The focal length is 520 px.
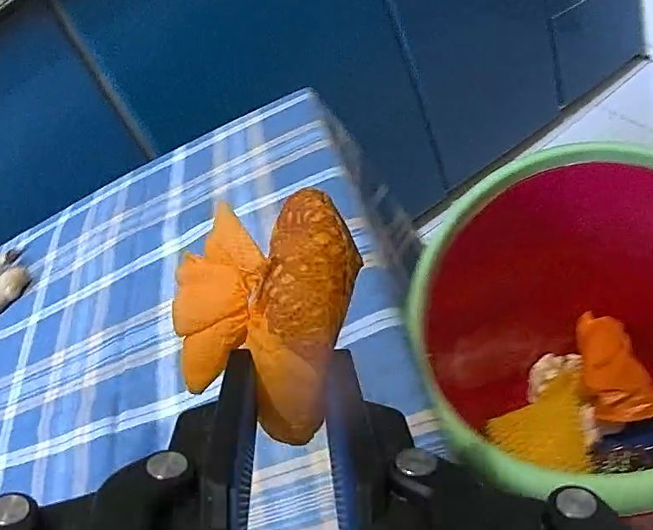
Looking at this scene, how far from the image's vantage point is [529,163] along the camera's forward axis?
33.4 centimetres

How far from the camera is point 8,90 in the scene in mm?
601

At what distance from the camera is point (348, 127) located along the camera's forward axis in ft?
2.908

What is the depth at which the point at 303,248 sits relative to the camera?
134 mm

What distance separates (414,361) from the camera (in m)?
0.257

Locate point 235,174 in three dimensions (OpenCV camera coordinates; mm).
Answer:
(-79, -79, 445)

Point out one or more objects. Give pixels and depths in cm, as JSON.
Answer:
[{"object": "crumpled orange wrapper", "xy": [286, 298], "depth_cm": 12.4}]

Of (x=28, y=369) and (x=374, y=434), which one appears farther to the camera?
(x=28, y=369)

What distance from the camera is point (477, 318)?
378 mm

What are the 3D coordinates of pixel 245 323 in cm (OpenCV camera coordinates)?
(-2.0, 1.5, 13.0)

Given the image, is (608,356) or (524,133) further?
(524,133)

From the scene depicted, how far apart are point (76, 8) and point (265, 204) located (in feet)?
1.524

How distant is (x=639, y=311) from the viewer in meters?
0.380

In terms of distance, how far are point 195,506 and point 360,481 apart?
0.086 ft

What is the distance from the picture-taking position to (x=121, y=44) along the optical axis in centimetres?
64.4

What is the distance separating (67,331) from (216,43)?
50.6 cm

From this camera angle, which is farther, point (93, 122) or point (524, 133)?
point (524, 133)
